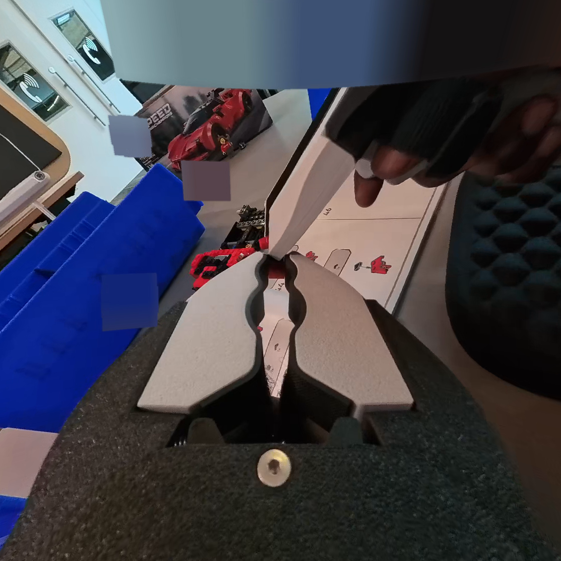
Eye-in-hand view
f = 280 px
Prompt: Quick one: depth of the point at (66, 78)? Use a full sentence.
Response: The distance between the lens and the point at (66, 78) is 146.1 inches.

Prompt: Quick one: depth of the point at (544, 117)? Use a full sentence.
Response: The distance between the lens and the point at (544, 117) is 4.0 inches.

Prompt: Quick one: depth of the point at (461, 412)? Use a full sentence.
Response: The distance between the lens and the point at (461, 412) is 2.5 inches.

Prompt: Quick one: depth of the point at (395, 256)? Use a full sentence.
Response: The distance between the lens and the point at (395, 256) is 8.1 inches.

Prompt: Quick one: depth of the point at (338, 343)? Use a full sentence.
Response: The distance between the lens and the point at (338, 343) is 3.1 inches.

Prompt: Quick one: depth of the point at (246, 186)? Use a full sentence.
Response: The distance between the lens and the point at (246, 186) is 16.5 inches.

